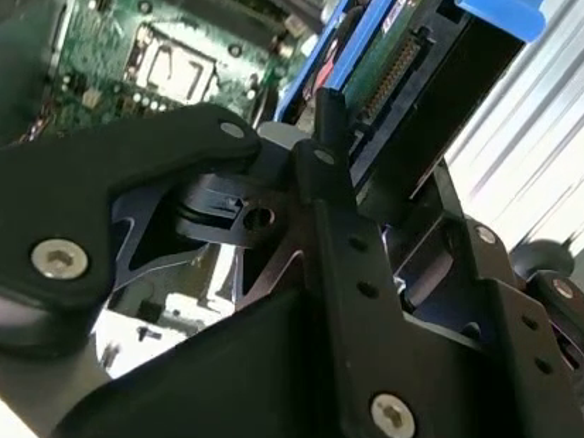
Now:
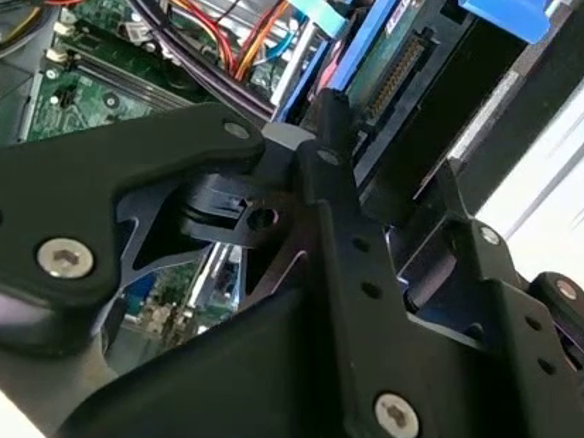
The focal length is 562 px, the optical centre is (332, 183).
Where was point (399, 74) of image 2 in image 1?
moved
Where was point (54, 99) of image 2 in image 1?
[92, 3]
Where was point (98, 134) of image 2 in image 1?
on the gripper
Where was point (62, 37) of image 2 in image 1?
out of view
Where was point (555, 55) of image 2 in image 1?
out of view
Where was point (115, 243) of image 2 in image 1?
on the gripper
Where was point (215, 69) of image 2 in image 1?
out of view
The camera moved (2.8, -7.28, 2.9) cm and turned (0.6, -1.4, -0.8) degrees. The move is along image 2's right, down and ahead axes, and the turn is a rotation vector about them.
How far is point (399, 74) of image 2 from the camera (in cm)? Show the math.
Same point in image 1: it moved, so can't triangulate
Estimated depth: about 13.2 cm
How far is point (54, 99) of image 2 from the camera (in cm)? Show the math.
Same point in image 1: (92, 3)
Lens distortion: small
Without the rotation = (92, 3) rotated by (-0.6, 1.4, 0.8) degrees = (111, 8)
Disparity in y = 8 - 99 = -91 px
Pixels from centre = 8 - 183 = -175 px
Depth = (focal length * move down - pixels from centre * move ahead) / disparity = (562 * (-7.28) - (-175) * 2.9) / (-91) = (-4091.36 - (-507.5)) / (-91) = -3583.86 / (-91) = 39.4 cm
